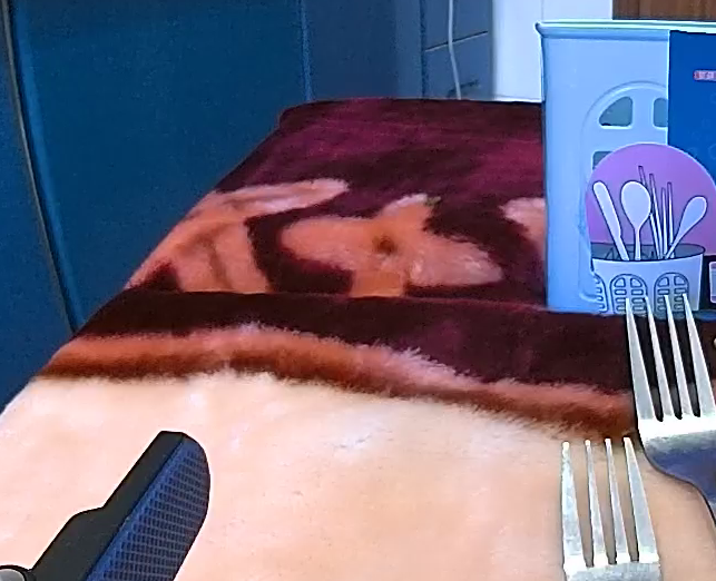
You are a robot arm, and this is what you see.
- sensor-to-spot at <57, 110> distance: 63 cm
- lens-to-spot at <454, 443> distance: 20 cm
- the spot at <114, 509> camera range: 9 cm
- distance from camera to the spot at <448, 287>: 31 cm
